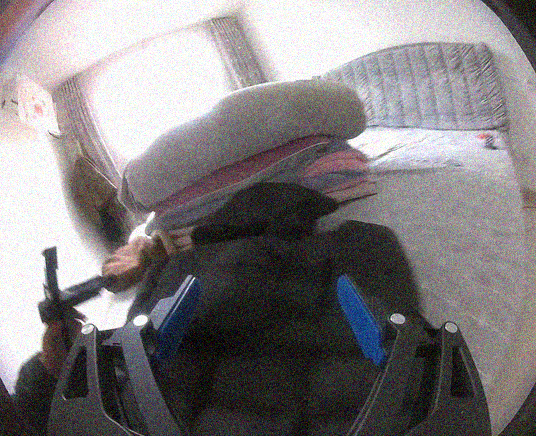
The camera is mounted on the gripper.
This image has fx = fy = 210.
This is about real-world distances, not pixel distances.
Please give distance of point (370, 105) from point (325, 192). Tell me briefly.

Straight line: 126.4cm.

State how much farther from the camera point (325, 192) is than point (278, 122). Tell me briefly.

by 8.9cm

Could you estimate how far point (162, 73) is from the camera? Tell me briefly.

182.1cm, roughly.

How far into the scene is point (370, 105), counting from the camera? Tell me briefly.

Close to 131.4cm.

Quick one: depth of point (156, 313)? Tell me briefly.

7.8cm from the camera.

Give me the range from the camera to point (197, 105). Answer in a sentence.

The camera is 218.0cm from point (197, 105).

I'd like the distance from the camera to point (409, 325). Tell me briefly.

Somewhere near 6.3cm.

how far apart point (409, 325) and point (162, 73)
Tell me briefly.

About 296.8cm apart.

